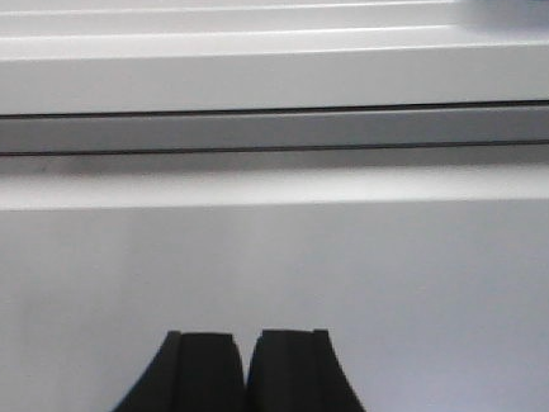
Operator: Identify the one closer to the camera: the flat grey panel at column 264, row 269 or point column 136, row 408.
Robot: Between the flat grey panel at column 264, row 269 and point column 136, row 408, the one more in the foreground is point column 136, row 408.
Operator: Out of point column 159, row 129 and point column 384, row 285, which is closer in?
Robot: Looking at point column 159, row 129 and point column 384, row 285, what sits nearer the lens is point column 159, row 129.
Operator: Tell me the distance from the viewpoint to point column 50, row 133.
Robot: Point column 50, row 133 has a depth from the camera of 11 inches.
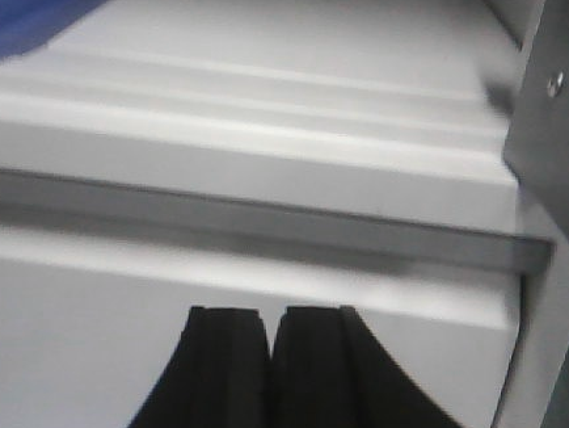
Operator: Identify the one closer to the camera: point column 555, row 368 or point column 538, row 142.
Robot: Between point column 555, row 368 and point column 538, row 142, the one more in the foreground is point column 538, row 142.
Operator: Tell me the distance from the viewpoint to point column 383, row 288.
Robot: Point column 383, row 288 has a depth from the camera of 12 inches.
